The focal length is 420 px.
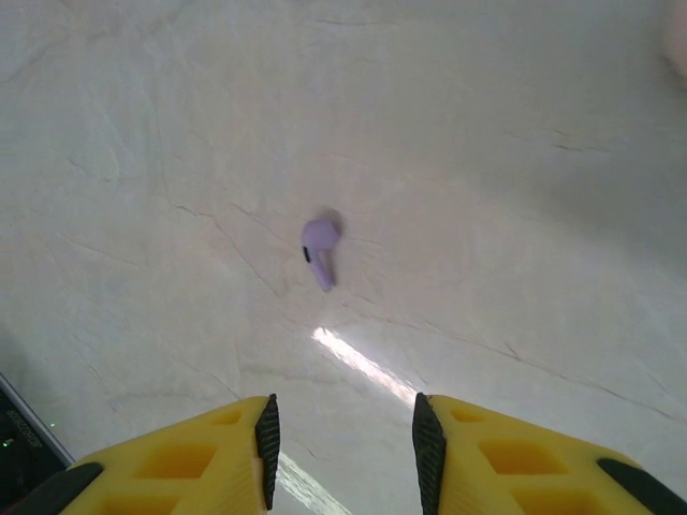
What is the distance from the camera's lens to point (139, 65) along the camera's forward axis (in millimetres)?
249

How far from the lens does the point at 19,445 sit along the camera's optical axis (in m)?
0.334

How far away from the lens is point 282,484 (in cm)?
22.4

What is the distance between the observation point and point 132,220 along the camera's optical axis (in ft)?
0.865

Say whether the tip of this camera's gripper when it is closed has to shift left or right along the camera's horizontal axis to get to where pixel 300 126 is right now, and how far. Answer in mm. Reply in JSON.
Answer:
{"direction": "left", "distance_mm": 20}

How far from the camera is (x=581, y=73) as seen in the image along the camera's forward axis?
14.5 cm

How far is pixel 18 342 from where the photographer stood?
0.345 m

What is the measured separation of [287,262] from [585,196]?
131mm

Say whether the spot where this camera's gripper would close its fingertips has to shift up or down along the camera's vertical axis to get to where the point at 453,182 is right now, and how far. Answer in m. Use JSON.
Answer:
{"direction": "up", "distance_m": 0.066}

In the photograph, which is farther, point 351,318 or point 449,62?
point 351,318

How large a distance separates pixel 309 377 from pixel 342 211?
0.084 m

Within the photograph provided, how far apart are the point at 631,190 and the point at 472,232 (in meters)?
0.054

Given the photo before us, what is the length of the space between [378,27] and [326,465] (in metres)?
0.205

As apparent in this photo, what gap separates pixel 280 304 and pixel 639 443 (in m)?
0.157

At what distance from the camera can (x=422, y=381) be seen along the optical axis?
0.182m

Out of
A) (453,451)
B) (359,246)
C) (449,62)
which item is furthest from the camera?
(359,246)

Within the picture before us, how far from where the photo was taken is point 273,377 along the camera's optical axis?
0.221 m

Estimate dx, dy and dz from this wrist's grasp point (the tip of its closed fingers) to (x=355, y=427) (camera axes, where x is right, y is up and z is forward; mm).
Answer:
(7, -45, 107)

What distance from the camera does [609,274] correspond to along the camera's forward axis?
146 millimetres

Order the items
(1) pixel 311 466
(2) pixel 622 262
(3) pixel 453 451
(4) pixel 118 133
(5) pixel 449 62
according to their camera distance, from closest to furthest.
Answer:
(3) pixel 453 451 → (2) pixel 622 262 → (5) pixel 449 62 → (1) pixel 311 466 → (4) pixel 118 133

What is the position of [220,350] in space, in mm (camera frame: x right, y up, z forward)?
(-66, -51, 237)

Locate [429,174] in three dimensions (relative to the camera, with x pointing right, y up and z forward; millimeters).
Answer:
(38, 35, 173)

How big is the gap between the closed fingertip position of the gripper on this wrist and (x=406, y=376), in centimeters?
9.8

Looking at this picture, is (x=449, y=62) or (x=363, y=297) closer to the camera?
(x=449, y=62)

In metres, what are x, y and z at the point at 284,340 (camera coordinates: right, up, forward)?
(-0.027, -0.042, 0.215)

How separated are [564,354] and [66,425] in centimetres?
35.0

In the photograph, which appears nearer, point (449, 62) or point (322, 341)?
point (449, 62)
